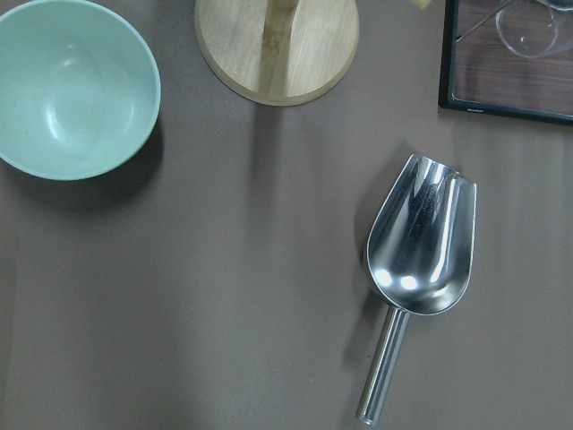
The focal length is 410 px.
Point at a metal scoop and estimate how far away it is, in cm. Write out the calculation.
Location: (418, 253)
Edges: (375, 288), (461, 296)
Size in the image = √((461 - 375)² + (296 - 288)²) = 86 px
Actual size ≈ 7.5 cm
Depth = focal length · actual size / size in the image = 410 · 7.5 / 86 = 35.8 cm
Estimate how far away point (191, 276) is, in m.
0.364
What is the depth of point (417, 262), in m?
0.367
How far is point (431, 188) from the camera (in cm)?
38.2
